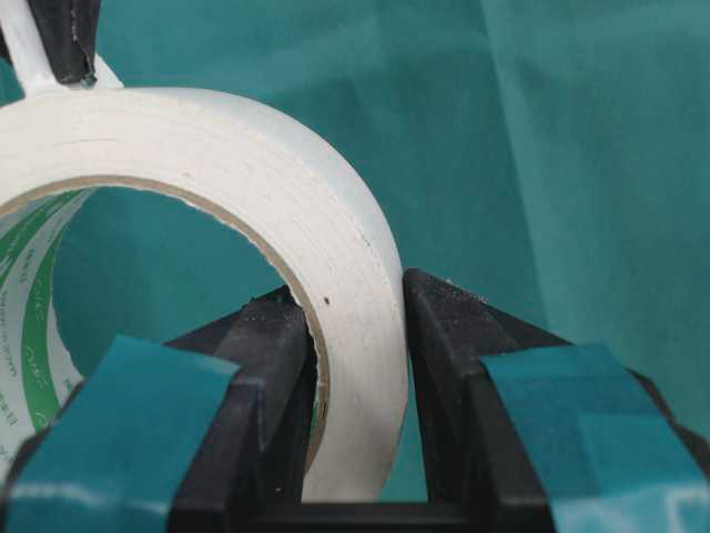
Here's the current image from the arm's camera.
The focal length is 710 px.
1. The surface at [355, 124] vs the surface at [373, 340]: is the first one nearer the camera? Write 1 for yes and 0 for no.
0
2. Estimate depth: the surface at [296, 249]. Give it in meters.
0.123 meters
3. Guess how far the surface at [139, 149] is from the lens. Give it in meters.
0.118 meters
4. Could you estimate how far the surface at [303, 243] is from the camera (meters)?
0.122 meters
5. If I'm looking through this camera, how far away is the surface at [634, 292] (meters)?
0.298 meters
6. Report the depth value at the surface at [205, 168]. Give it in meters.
0.119 meters
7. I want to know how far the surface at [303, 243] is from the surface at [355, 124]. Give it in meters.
0.198 meters
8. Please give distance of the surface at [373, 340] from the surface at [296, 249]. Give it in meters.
0.022 meters
